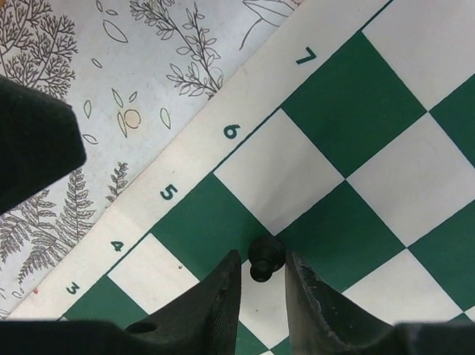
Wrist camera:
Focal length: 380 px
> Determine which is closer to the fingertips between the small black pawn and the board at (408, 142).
the small black pawn
